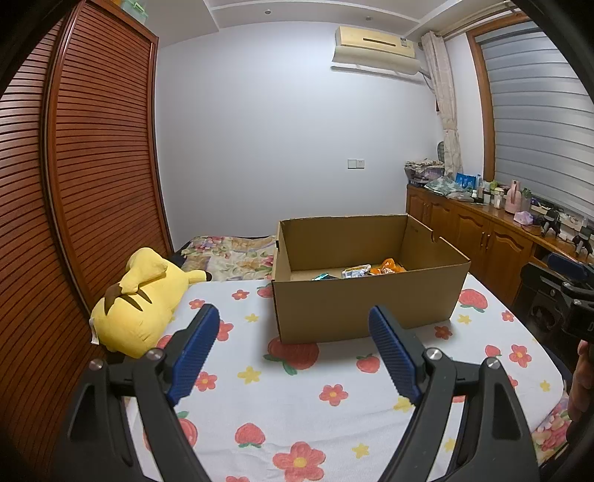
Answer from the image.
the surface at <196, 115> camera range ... 1.74 meters
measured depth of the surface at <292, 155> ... 1.99 meters
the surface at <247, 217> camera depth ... 2.19 meters
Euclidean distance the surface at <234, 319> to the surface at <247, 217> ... 1.89 meters
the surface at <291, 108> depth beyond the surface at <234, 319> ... 1.42 meters
